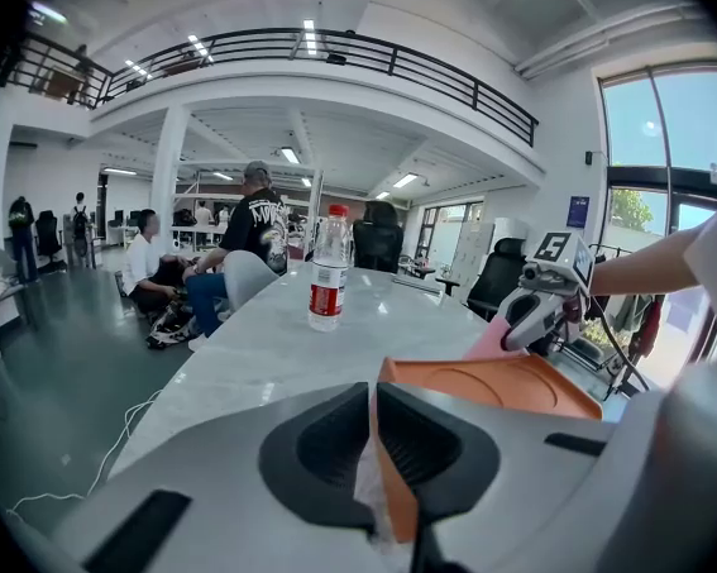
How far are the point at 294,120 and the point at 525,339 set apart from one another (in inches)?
136.90

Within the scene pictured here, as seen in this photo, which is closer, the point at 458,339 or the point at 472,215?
the point at 458,339

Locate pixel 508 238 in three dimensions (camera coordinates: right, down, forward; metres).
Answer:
(1.241, -0.408, 1.302)

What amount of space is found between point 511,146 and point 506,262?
2.179 meters

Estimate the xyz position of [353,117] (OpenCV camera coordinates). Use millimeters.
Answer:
(-103, -2438, 2233)

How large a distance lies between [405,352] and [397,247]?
1025 millimetres

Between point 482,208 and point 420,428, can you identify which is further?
point 482,208

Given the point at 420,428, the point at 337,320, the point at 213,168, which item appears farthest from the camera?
the point at 213,168

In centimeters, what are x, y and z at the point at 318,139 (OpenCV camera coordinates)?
(-76.9, -269.1, 300.1)

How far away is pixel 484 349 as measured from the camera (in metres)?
0.206

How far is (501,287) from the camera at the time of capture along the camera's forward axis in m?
1.237

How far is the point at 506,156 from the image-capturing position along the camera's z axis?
198.3 centimetres

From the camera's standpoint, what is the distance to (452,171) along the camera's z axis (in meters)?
3.181

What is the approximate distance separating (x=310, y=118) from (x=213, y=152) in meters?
2.669

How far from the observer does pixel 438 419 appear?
61 millimetres

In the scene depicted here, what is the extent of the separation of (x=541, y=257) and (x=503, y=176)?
3.996 meters

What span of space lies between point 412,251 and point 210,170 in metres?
4.765

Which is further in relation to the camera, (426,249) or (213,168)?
(426,249)

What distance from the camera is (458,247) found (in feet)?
11.515

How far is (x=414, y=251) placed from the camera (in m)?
5.090

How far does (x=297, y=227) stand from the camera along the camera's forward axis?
7.203ft

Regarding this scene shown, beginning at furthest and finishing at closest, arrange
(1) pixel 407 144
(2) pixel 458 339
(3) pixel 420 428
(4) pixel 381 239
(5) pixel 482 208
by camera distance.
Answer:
(5) pixel 482 208, (1) pixel 407 144, (4) pixel 381 239, (2) pixel 458 339, (3) pixel 420 428

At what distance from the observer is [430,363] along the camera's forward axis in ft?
0.618
